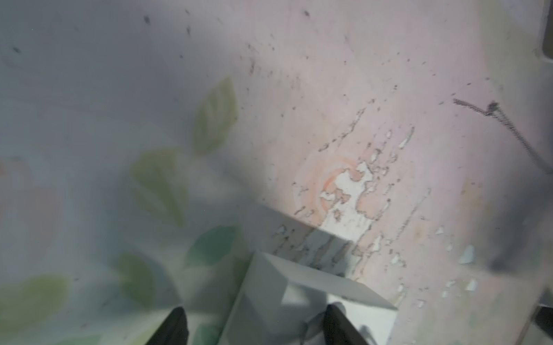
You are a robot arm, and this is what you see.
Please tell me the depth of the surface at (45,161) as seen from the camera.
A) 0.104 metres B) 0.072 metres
B
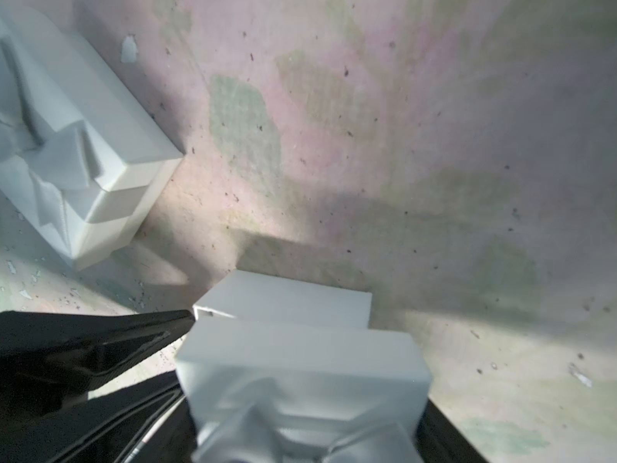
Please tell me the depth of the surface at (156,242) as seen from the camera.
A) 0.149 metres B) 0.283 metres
A
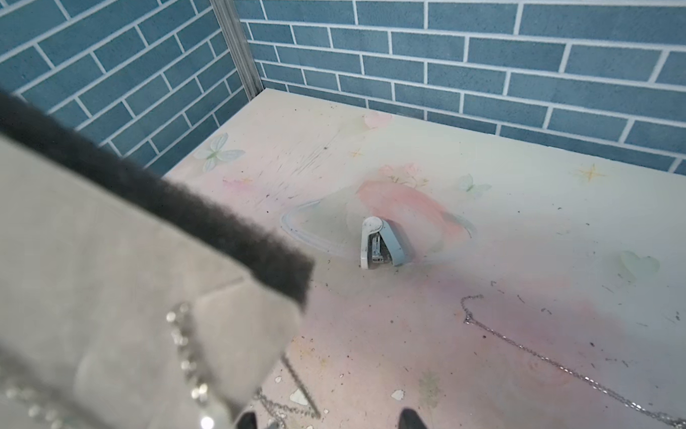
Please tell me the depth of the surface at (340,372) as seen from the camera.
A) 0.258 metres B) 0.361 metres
B
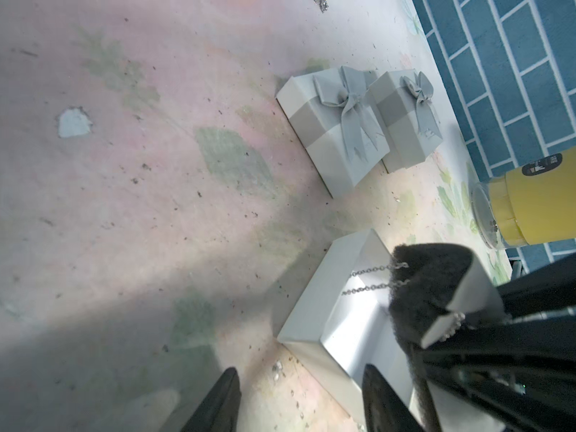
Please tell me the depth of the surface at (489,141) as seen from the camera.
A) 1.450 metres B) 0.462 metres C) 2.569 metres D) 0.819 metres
B
